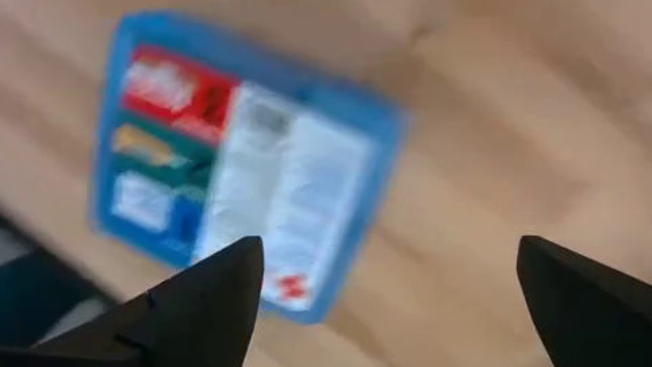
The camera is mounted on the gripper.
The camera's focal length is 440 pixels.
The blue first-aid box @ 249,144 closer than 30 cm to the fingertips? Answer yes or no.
Yes.

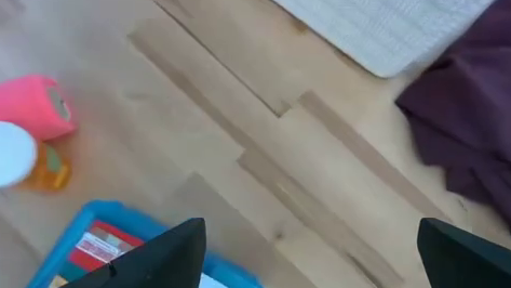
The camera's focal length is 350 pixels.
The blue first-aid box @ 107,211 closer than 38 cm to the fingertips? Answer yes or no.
Yes.

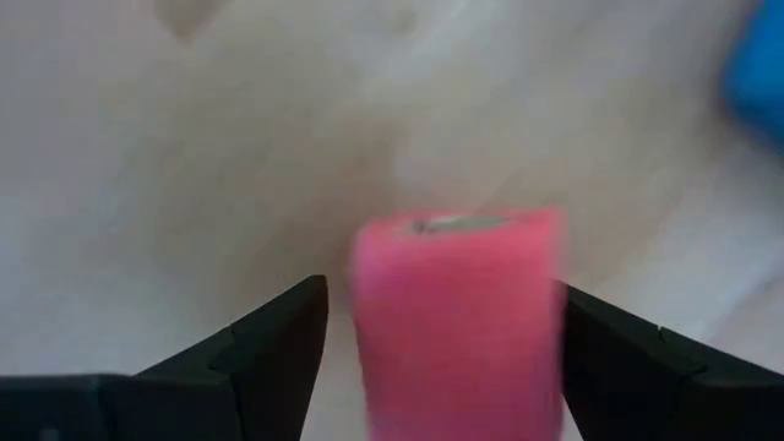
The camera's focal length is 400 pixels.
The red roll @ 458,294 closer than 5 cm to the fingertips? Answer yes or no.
Yes.

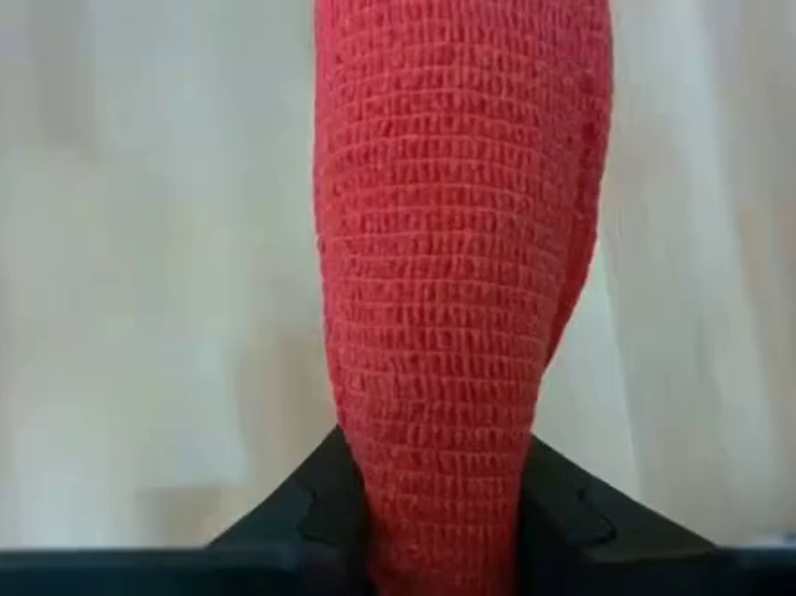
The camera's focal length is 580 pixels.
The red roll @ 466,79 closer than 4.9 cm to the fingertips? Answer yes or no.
No.

